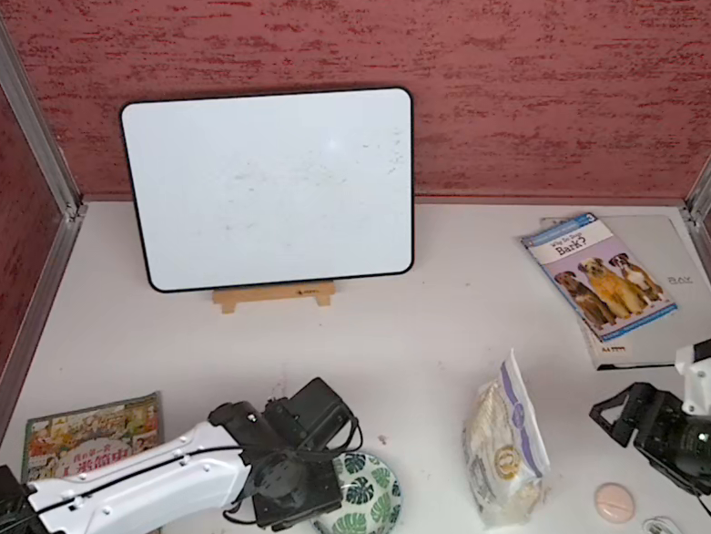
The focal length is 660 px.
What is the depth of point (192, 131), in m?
0.932
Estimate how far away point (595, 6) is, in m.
0.968
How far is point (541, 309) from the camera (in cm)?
108.9
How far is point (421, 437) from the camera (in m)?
0.936
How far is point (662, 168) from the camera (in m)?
1.215
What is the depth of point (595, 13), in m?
0.980
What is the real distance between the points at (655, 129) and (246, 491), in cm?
93.9
